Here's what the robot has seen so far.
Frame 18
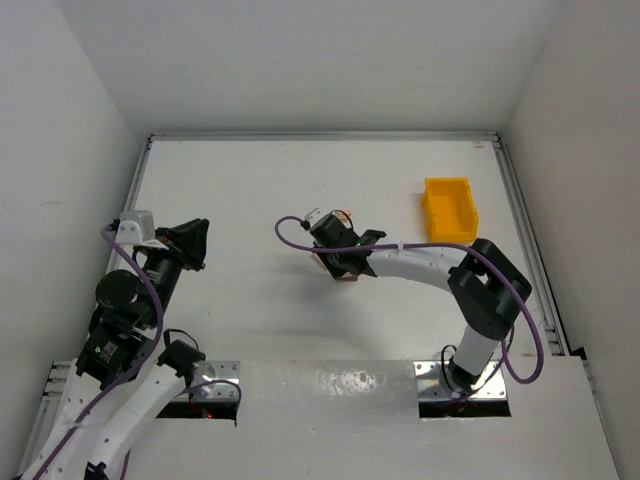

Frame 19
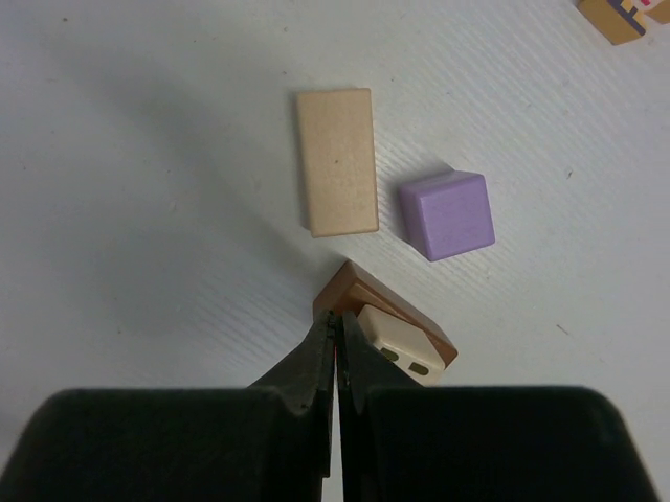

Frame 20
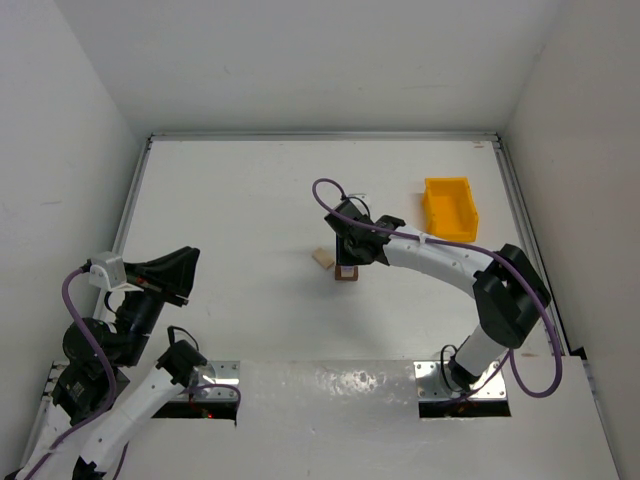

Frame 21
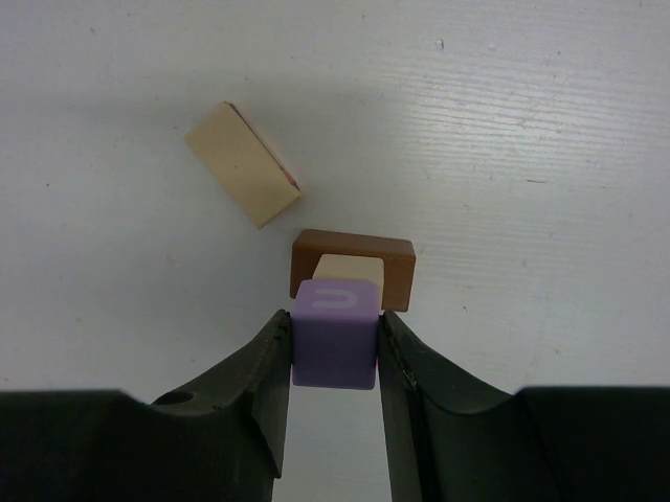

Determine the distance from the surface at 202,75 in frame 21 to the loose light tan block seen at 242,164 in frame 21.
5 cm
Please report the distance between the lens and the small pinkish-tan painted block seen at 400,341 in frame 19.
15 cm
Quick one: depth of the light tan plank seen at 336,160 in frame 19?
17 cm
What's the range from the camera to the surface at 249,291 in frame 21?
24 cm
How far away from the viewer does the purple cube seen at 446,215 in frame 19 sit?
16 cm
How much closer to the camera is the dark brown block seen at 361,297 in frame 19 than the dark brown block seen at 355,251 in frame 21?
3 cm
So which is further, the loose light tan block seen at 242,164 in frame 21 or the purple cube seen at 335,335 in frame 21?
the loose light tan block
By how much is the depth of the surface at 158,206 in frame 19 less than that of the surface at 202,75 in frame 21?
3 cm
